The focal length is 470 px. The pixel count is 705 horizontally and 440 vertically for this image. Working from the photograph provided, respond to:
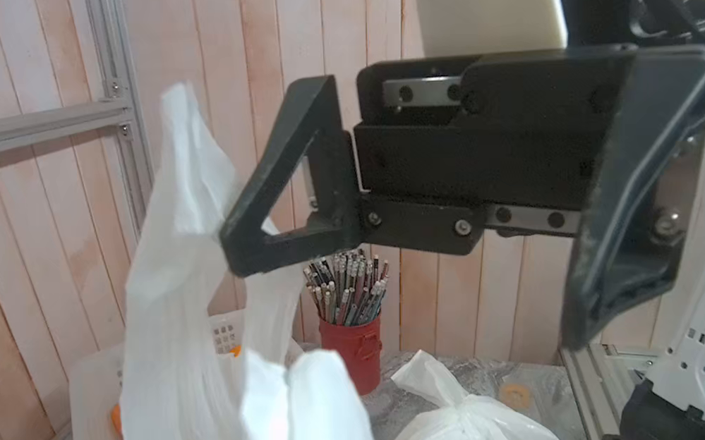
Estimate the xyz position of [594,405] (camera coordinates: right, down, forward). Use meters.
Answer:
(0.344, 0.247, 0.634)

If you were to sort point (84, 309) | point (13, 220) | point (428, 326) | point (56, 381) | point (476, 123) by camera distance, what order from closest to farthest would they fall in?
point (476, 123) → point (13, 220) → point (56, 381) → point (84, 309) → point (428, 326)

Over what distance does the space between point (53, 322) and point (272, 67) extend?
465mm

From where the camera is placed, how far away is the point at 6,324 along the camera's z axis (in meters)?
0.609

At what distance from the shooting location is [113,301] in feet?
2.574

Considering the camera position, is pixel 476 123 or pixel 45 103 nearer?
pixel 476 123

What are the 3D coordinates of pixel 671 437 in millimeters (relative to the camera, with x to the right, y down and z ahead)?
(313, 200, 430)

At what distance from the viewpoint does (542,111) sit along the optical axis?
0.148 metres

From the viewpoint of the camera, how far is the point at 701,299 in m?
0.421

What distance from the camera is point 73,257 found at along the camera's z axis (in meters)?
0.714

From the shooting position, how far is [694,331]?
42.4 cm

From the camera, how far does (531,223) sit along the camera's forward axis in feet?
0.531

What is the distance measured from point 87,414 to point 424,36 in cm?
55.5

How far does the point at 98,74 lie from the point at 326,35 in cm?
35.4

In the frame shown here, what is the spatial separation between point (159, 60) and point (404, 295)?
0.524 metres

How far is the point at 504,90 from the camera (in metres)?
0.152
